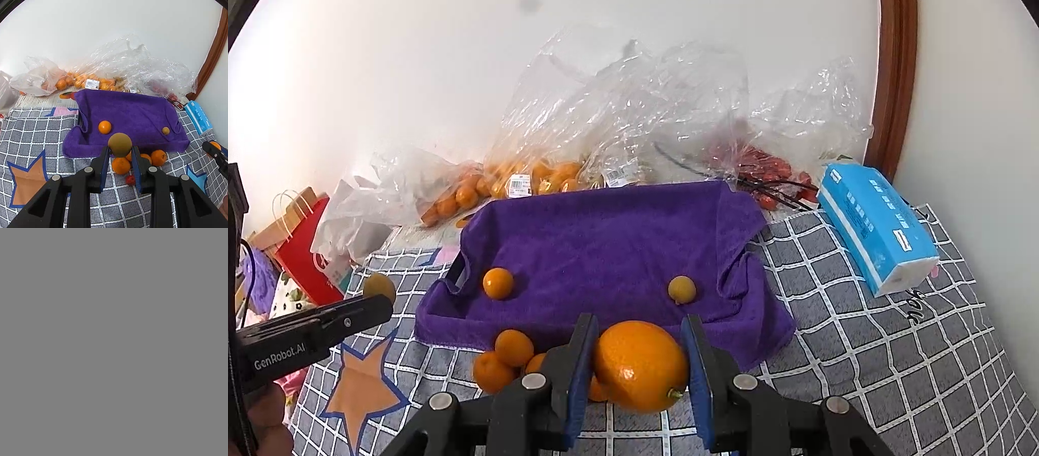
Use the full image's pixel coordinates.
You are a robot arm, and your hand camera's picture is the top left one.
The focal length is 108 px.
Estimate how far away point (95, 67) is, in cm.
35.4
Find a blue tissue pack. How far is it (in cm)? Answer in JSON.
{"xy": [199, 116], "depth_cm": 37.3}
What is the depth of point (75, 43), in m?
0.314
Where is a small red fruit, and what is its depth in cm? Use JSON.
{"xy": [130, 180], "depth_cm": 20.7}
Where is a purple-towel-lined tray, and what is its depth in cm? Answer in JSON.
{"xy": [130, 112], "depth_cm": 35.8}
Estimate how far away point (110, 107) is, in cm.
34.9
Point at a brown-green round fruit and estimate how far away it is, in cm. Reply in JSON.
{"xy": [120, 145], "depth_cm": 11.2}
